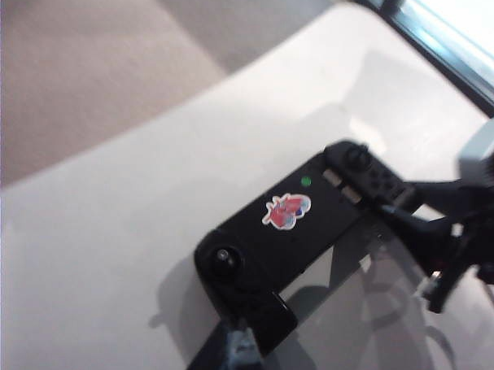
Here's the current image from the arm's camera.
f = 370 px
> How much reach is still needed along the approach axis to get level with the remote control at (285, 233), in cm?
20.9 cm more.
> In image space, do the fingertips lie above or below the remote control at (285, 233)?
The fingertips appear below the remote control at (285, 233) in the shot.
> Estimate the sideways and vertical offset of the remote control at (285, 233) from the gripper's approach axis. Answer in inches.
It's 0.9 in right and 4.9 in down in the gripper's frame.
